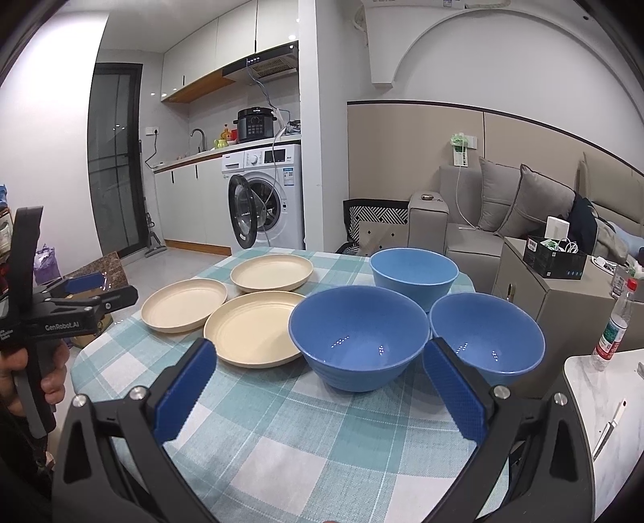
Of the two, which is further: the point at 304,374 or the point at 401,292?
the point at 401,292

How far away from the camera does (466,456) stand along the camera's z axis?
0.172 metres

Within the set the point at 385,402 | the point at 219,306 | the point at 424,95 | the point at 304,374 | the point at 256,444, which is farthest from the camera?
the point at 424,95

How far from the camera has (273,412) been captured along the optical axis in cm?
25.9

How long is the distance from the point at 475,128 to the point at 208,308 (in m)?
1.933

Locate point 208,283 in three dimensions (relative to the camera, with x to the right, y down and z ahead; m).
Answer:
(-0.261, 0.037, 0.538)

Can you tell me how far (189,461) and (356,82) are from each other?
2220 millimetres

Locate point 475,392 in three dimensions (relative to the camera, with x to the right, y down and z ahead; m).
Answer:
(0.054, 0.043, 0.065)

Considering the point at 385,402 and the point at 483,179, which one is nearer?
the point at 385,402

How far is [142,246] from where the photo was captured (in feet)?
7.144

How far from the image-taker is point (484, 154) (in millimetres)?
1361

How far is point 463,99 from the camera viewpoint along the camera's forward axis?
1.276m

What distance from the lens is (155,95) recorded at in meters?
1.771

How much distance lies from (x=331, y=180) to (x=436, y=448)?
1.579m

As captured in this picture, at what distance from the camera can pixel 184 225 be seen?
2.170m

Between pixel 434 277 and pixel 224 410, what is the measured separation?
1.438ft

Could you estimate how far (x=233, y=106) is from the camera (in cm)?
201.3

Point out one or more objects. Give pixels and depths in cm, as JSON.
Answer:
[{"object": "grey fabric sofa", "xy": [473, 243], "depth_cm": 109.1}, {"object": "white front-loading washing machine", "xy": [268, 198], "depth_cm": 151.8}]
